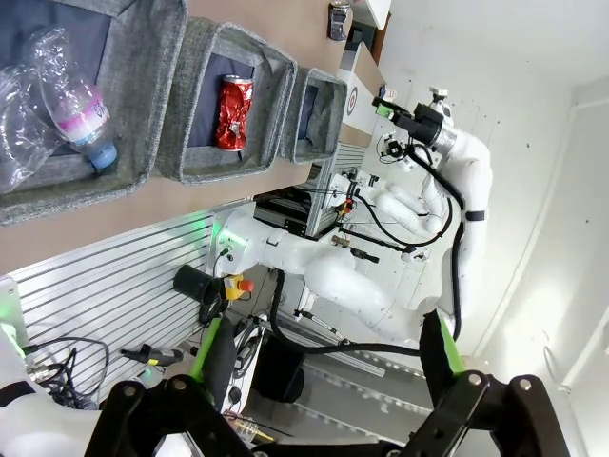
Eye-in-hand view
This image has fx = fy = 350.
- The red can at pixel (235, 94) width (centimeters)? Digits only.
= 4.7
